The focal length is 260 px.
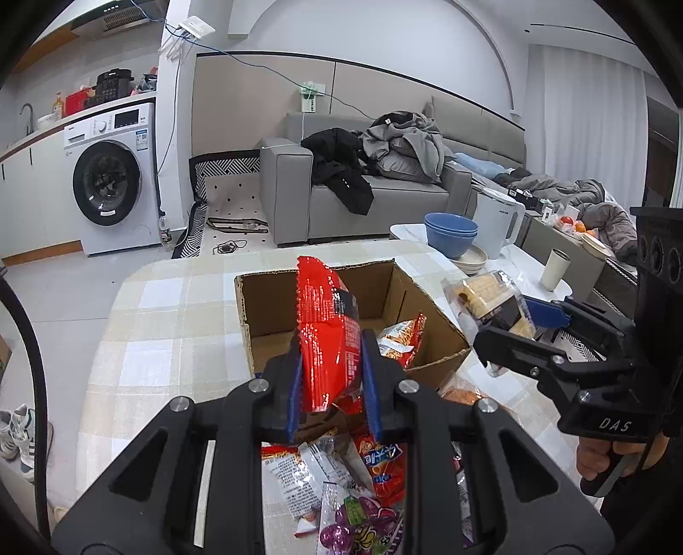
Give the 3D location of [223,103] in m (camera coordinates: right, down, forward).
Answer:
(-1.115, -1.653, 2.035)

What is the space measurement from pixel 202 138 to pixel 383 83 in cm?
207.9

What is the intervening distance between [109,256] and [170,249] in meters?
0.674

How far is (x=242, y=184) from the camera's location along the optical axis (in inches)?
102.11

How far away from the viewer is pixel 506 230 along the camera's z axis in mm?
1136

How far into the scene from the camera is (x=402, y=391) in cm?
7.7

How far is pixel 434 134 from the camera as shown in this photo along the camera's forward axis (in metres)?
2.341

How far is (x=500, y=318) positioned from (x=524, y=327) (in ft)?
0.062

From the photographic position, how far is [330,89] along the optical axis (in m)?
2.326

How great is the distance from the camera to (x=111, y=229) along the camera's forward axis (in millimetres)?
1652

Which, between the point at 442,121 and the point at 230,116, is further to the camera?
the point at 442,121

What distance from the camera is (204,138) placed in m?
2.172

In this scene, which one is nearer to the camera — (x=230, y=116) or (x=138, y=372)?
(x=138, y=372)

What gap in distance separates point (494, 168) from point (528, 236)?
6.146ft

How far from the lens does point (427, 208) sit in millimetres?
2384

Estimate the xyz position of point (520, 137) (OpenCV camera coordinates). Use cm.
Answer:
(327.5, -242.6, 345.2)

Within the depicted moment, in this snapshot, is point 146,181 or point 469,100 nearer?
point 146,181
